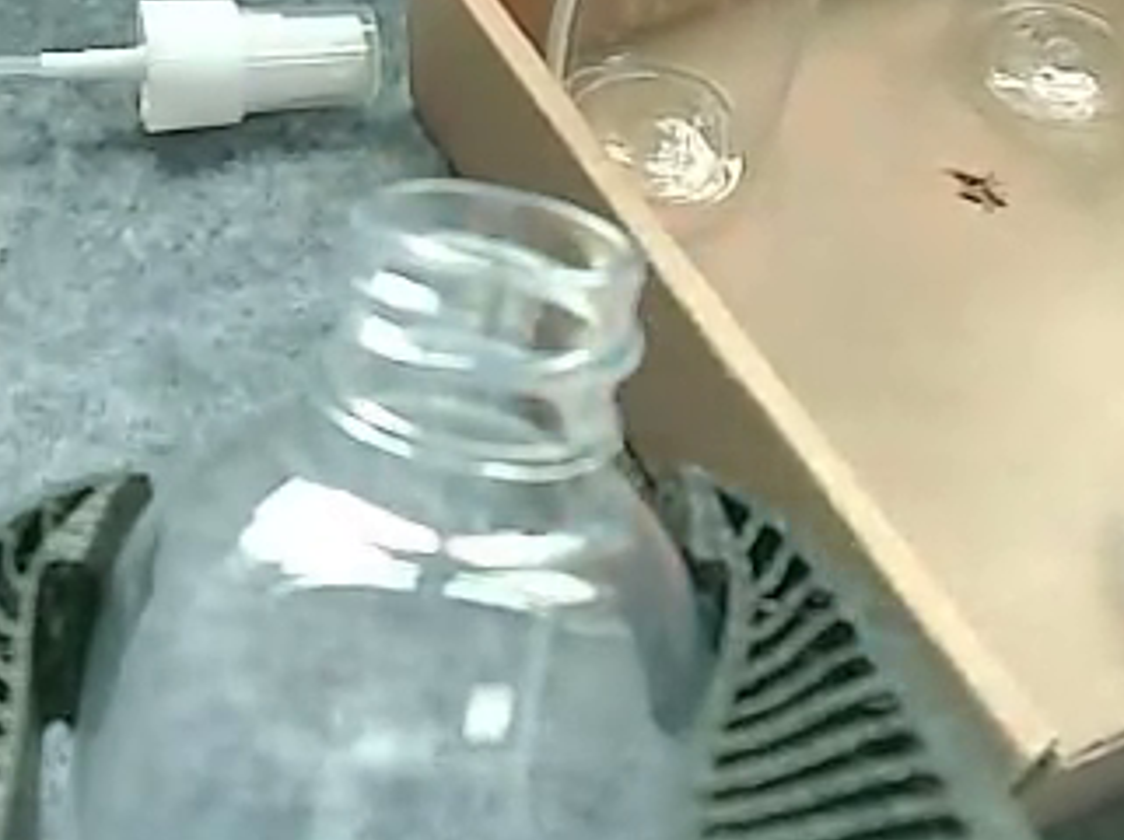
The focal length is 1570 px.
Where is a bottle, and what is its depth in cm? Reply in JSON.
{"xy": [383, 799], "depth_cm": 9.9}
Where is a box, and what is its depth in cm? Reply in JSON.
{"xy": [1101, 418], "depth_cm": 24.6}
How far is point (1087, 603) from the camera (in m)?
0.23
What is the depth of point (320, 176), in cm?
27.6
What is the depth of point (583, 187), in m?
0.23
